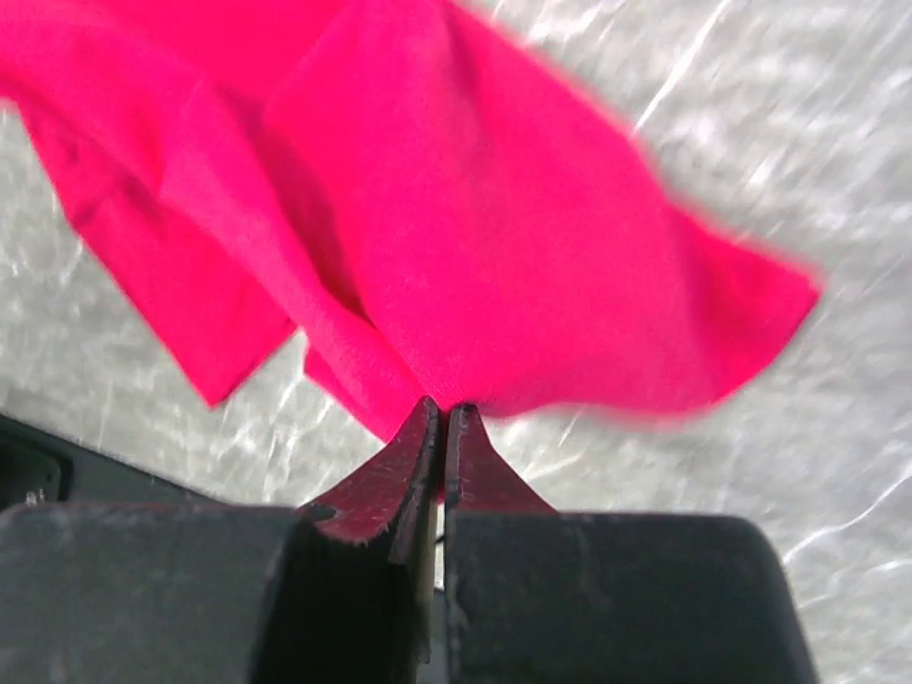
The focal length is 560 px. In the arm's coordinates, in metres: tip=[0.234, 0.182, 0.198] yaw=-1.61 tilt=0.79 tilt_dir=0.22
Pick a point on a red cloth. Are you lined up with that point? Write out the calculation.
Red cloth: pixel (359, 171)
Spot straight below the gripper: (543, 332)
Gap right in the picture ≈ -0.099 m
Gap up in the picture ≈ 0.091 m
Picture right, in the arm's axes = (cos(yaw), sin(yaw)) = (cos(-1.61), sin(-1.61)) = (-0.039, -0.999)
Picture up, in the arm's axes = (-sin(yaw), cos(yaw)) = (0.999, -0.039)
Move = gap right · picture right + gap up · picture up = -0.099 · (-0.039, -0.999) + 0.091 · (0.999, -0.039) = (0.095, 0.095) m
Target = tip + move = (0.234, 0.182) + (0.095, 0.095) = (0.329, 0.277) m
Length of the move = √(0.095² + 0.095²) = 0.134 m
Lined up (within 0.02 m)? 0.134 ≥ 0.02, so no
